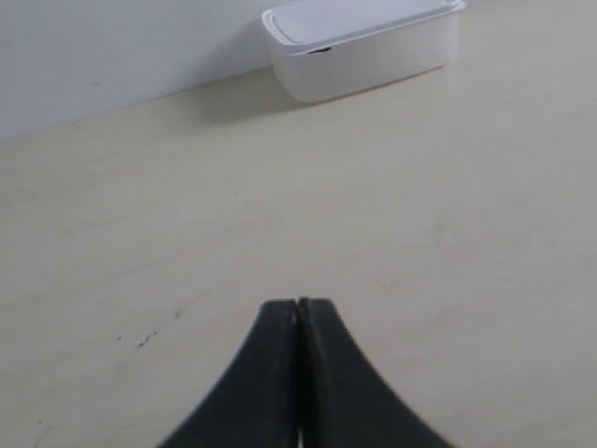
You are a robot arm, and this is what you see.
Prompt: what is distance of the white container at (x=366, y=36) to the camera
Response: 54.7 cm, roughly.

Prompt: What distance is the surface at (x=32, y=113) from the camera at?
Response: The surface at (x=32, y=113) sits about 63.7 cm away.

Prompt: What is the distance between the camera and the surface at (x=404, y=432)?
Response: Somewhere near 7.5 cm.

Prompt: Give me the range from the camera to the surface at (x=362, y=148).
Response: It's about 50.9 cm away.

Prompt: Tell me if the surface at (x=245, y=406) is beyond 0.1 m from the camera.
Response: no

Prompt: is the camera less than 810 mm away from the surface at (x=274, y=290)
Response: yes

